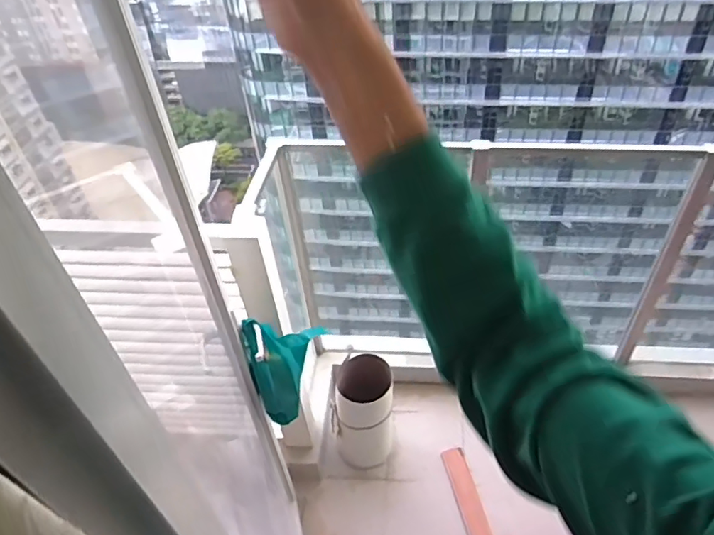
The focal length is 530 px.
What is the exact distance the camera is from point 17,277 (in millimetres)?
292

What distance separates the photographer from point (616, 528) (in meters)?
0.243

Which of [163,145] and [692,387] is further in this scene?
[692,387]

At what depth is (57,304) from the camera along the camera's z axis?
13.15 inches

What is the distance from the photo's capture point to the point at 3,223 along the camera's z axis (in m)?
0.292

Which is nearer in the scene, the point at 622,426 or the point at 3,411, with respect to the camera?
the point at 622,426

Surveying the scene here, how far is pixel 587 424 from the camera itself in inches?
11.20

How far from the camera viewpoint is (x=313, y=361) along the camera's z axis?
2.246 metres

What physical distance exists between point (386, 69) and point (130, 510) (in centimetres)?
42.6

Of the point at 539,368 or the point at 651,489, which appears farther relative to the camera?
the point at 539,368

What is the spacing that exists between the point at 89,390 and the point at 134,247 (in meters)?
1.092

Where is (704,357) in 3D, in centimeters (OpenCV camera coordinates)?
(156.3, 40.7, 228.3)

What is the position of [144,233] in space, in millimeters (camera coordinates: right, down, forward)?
(-524, -84, 1359)

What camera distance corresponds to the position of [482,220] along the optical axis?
0.349 metres

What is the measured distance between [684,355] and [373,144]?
8.235ft

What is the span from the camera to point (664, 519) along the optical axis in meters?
0.221

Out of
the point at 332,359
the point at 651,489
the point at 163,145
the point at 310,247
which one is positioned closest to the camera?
the point at 651,489

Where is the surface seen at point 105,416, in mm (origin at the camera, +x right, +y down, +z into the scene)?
(-166, 99, 366)

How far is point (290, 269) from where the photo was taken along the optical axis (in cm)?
195.5

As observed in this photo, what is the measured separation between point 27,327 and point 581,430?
0.301m

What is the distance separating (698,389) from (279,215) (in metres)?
2.023

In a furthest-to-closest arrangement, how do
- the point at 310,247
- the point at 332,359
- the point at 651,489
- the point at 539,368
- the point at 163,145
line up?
the point at 332,359
the point at 310,247
the point at 163,145
the point at 539,368
the point at 651,489

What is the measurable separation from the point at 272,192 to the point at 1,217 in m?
1.499
